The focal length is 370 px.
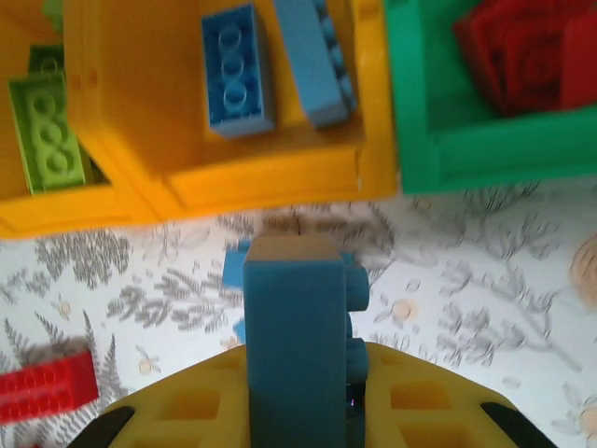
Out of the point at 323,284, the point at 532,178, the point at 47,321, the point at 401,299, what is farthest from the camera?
the point at 47,321

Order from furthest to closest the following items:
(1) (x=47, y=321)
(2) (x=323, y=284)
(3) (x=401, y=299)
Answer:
(1) (x=47, y=321)
(3) (x=401, y=299)
(2) (x=323, y=284)

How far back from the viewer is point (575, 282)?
16.4cm

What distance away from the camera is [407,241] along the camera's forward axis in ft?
0.609

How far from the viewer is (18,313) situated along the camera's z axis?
0.258 metres

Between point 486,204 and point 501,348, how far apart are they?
69 millimetres

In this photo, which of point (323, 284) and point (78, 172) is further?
point (78, 172)

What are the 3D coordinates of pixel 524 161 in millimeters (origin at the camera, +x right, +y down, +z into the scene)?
(85, -24, 138)

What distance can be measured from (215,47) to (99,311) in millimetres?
181

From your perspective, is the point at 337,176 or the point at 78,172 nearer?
the point at 337,176

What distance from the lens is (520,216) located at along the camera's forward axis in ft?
0.563

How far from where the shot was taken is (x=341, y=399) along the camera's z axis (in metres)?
0.066

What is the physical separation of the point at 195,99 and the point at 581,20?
181 mm

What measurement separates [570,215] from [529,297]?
0.042m

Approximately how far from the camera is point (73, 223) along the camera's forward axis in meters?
0.204

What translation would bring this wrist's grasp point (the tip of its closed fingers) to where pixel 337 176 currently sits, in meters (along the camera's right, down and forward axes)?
(0.014, -0.056, 0.066)

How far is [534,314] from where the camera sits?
0.550 feet

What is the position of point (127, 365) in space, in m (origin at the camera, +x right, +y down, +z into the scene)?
(-0.111, 0.090, 0.229)

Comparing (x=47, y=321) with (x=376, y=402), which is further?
(x=47, y=321)

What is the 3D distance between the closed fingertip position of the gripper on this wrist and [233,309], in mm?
125

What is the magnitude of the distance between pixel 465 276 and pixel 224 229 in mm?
133

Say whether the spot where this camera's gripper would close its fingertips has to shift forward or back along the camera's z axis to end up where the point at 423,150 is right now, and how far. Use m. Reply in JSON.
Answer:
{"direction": "forward", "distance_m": 0.045}

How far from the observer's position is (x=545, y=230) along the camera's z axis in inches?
6.63

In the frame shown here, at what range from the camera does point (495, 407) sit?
6.1 centimetres

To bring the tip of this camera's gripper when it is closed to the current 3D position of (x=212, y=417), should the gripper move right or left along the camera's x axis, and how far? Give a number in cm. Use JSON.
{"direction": "left", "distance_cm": 1.7}

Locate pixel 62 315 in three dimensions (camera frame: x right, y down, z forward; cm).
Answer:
(-16.4, 6.3, 24.7)

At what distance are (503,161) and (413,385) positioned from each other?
105mm
